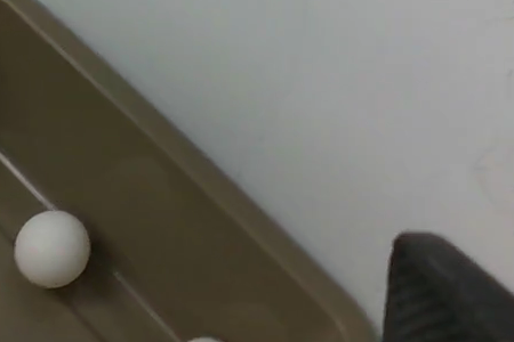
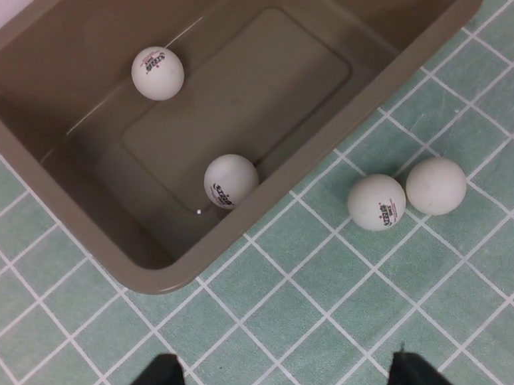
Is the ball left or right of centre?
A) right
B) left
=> A)
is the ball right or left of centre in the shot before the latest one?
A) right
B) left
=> B)
